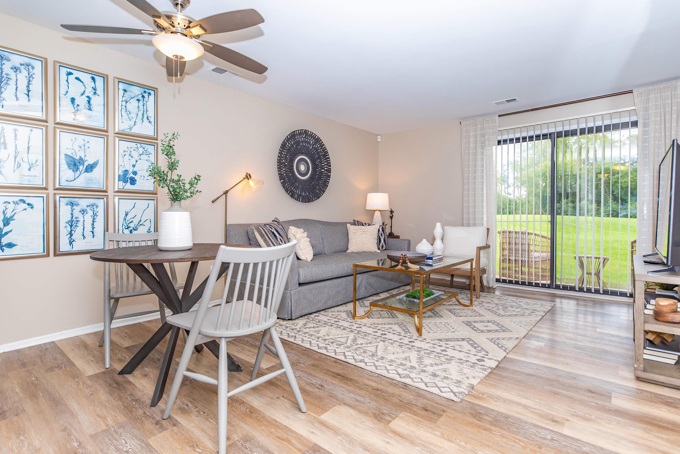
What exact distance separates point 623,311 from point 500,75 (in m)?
2.78

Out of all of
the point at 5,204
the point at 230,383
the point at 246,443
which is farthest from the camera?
the point at 5,204

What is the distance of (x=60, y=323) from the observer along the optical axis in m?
2.95

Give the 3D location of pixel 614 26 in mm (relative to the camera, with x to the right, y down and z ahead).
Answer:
(2104, -1537, 2701)

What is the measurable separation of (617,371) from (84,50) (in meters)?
4.75

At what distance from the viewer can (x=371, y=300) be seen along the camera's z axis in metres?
4.18

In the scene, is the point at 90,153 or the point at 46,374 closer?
the point at 46,374

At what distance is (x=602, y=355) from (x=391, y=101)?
134 inches

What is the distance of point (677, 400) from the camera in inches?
75.5

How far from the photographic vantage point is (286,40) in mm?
2918

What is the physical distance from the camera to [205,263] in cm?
384

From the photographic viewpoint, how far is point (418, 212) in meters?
5.84

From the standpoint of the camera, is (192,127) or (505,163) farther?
(505,163)

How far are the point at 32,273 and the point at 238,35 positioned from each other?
2.52 metres

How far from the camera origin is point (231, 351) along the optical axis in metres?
2.65

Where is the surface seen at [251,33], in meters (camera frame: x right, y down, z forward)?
(-0.70, -1.54, 2.81)

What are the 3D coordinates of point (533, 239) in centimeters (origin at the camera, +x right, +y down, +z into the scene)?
(263, 17, 479)

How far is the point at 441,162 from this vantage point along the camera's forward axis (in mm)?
5543

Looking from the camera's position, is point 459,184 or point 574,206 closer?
point 574,206

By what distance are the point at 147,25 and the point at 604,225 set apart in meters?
5.17

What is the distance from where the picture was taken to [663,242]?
2691mm

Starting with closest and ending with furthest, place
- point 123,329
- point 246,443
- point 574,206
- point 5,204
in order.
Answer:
1. point 246,443
2. point 5,204
3. point 123,329
4. point 574,206

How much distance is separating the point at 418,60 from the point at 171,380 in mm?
3256
